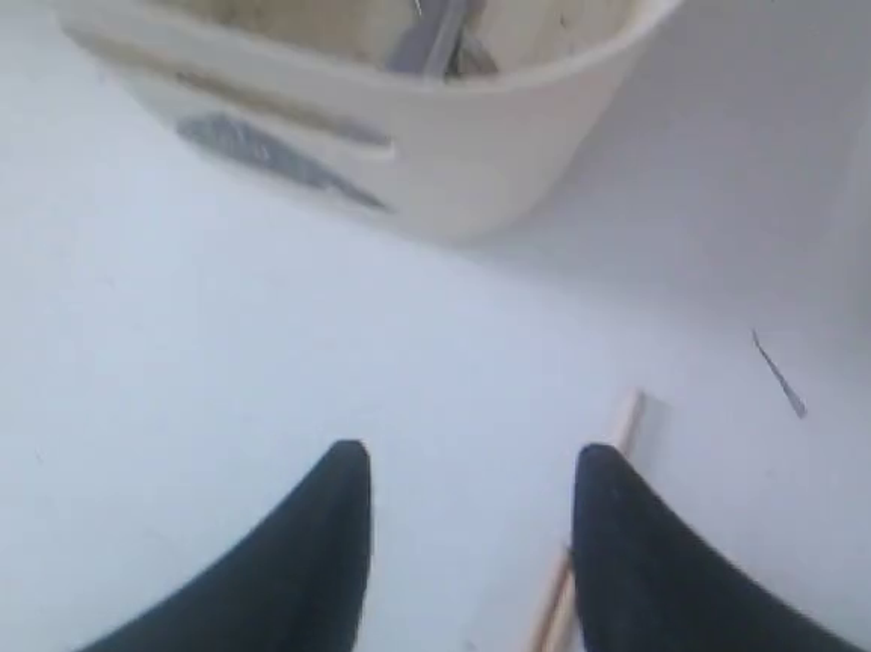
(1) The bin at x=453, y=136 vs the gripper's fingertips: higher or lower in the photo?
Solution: higher
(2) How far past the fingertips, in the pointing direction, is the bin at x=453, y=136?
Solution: roughly 58 mm
